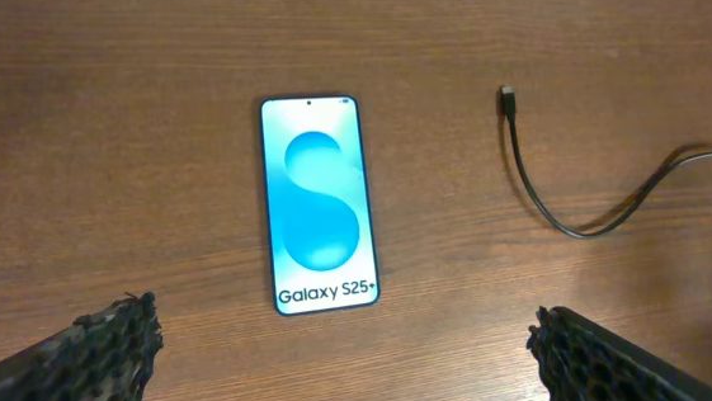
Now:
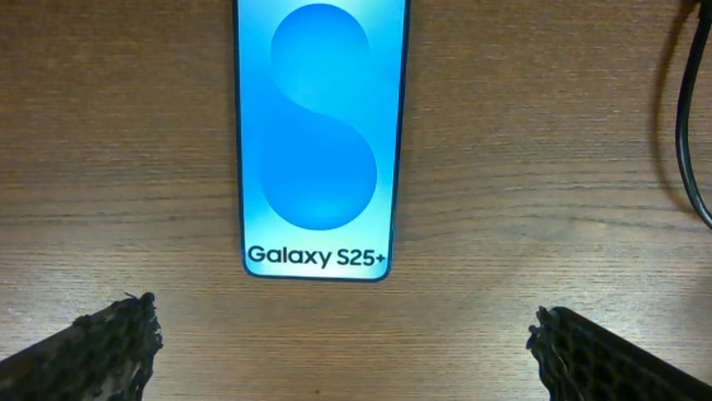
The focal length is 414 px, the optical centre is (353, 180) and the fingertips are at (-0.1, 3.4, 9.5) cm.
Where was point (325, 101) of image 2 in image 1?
[321, 185]
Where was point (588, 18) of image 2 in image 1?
[455, 127]
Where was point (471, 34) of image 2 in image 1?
[396, 141]
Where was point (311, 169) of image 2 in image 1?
[317, 228]
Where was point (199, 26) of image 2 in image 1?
[238, 152]
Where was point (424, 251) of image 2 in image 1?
[399, 280]
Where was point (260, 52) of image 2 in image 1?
[279, 160]
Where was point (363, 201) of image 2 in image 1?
[353, 245]
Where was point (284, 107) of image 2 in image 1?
[297, 191]
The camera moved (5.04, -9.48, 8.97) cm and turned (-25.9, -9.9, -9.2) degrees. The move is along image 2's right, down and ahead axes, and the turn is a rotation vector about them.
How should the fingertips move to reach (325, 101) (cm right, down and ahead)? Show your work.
Same point in image 1: (321, 185)
Lens distortion: small
Corrected for the turn = (321, 185) rotated by (25.9, 9.9, 9.2) degrees = (410, -15)
Disparity in y = -15 - 101 = -116 px
Pixels from centre = -15 - 180 = -195 px
Depth = (focal length * move down - pixels from centre * move ahead) / disparity = (414 * (-9.48) - (-195) * 8.97) / (-116) = (-3924.72 - (-1749.15)) / (-116) = -2175.57 / (-116) = 18.8 cm
Right of the camera = (x - centre x) * depth / focal length = (325 - 353) * 18.8 / 414 = -1.3 cm
Down from the camera = (y - centre y) * depth / focal length = (101 - 180) * 18.8 / 414 = -3.6 cm
From the fingertips = (right, down, depth) - fingertips = (-1.3, -3.6, 18.8) - (-0.1, 3.4, 9.5) = (-1.2, -7.0, 9.3) cm
Between the fingers? no
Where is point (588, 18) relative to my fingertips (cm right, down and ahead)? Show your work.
Same point in image 1: (455, 127)
Lens distortion: small
Corrected for the turn = (455, 127) rotated by (25.9, 9.9, 9.2) degrees = (590, -72)
Disparity in y = -72 - 18 = -90 px
Pixels from centre = -72 - 180 = -252 px
Depth = (focal length * move down - pixels from centre * move ahead) / disparity = (414 * (-9.48) - (-252) * 8.97) / (-90) = (-3924.72 - (-2260.44)) / (-90) = -1664.28 / (-90) = 18.5 cm
Right of the camera: about 10.7 cm
Down from the camera: about -7.3 cm
From the fingertips = (right, down, depth) - fingertips = (10.7, -7.3, 18.5) - (-0.1, 3.4, 9.5) = (10.8, -10.7, 9.0) cm
Between the fingers? no
